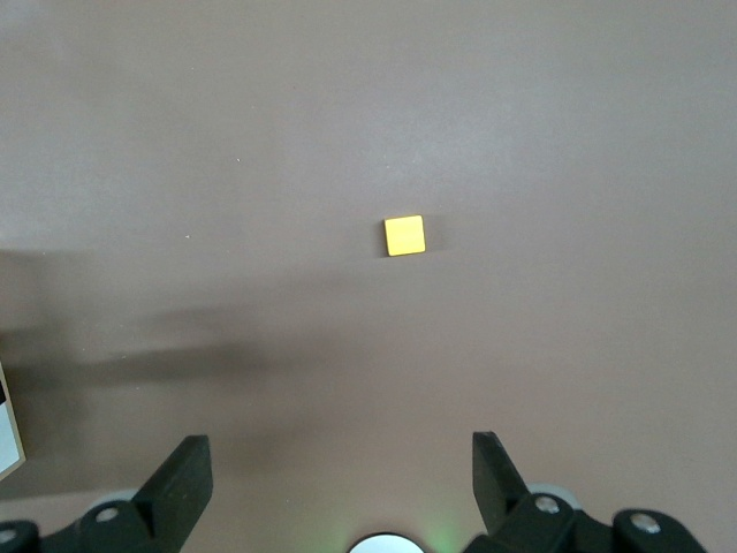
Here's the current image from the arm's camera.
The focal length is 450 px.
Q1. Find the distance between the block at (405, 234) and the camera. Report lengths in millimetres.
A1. approx. 631 mm

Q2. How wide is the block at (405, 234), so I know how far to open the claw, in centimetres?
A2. approx. 5 cm

